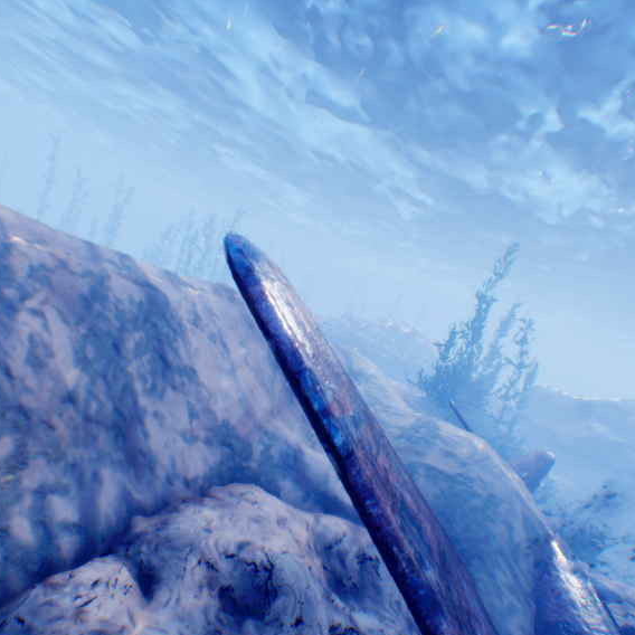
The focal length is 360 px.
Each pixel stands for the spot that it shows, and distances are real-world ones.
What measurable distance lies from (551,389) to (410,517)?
23.4 m

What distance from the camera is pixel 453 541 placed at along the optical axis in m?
5.24

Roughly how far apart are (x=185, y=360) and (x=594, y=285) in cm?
3453

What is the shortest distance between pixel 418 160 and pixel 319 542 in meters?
20.0

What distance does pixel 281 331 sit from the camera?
2992mm

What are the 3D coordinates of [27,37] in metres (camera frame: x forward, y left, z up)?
(22.40, 18.22, 17.51)

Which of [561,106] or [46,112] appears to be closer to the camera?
[561,106]

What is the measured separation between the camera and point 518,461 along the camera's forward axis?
33.3ft

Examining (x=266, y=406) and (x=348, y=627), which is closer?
(x=348, y=627)

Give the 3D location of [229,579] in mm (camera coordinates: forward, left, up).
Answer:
(3130, 800, -2377)

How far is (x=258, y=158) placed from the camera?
1134 inches

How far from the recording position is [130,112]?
29200mm

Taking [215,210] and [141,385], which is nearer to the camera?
[141,385]

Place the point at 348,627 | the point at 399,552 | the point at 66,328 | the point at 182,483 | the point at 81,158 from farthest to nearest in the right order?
the point at 81,158, the point at 182,483, the point at 66,328, the point at 348,627, the point at 399,552

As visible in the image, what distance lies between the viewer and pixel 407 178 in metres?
22.5

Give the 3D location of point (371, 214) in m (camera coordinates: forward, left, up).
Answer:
(32.48, -4.76, 9.18)

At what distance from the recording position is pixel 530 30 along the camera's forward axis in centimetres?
1042

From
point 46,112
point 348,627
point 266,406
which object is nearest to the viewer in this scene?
point 348,627

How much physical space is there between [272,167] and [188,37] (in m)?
13.5

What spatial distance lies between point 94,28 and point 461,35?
18472 millimetres

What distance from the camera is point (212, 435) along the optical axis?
4733 mm

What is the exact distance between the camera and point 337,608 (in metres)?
3.31

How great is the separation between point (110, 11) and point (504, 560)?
79.7 feet
